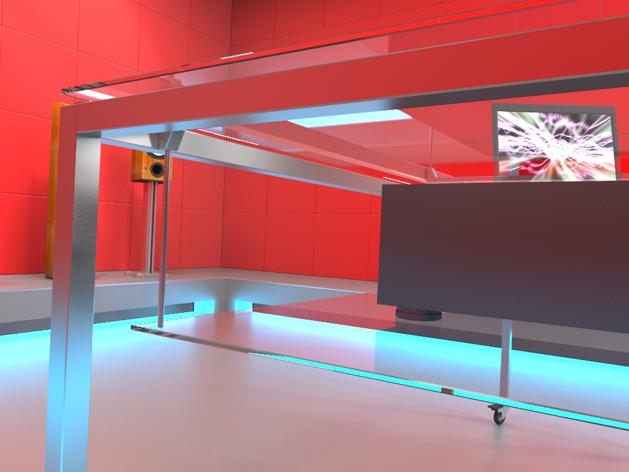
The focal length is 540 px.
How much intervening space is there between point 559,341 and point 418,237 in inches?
7.1

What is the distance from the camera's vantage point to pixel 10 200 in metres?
3.35

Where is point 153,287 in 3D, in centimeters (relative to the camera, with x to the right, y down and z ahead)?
(-98, 31, 331)

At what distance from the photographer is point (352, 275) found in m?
4.19

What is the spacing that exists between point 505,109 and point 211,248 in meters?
4.52

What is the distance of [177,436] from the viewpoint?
1512 millimetres

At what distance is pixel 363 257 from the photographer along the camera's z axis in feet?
13.6

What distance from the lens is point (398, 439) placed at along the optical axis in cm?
157

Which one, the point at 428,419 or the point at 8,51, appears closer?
the point at 428,419

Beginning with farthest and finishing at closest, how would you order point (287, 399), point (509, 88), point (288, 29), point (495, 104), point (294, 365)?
point (288, 29) > point (294, 365) > point (287, 399) > point (495, 104) > point (509, 88)

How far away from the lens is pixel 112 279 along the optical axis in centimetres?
336

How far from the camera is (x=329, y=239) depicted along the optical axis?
431 cm

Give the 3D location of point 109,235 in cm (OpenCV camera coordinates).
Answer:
(-149, -1, 395)

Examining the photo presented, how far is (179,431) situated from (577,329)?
4.06ft

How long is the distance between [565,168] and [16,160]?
135 inches

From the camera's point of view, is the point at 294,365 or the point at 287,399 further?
the point at 294,365

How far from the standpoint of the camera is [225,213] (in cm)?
493

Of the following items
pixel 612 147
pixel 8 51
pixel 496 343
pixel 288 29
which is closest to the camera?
pixel 496 343

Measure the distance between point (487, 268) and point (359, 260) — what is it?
360 cm

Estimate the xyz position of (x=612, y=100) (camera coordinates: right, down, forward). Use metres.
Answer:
(0.22, -0.10, 0.41)

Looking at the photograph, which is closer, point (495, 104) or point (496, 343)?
point (495, 104)

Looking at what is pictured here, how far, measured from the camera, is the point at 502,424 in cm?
173

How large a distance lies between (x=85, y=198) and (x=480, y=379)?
13.6 inches
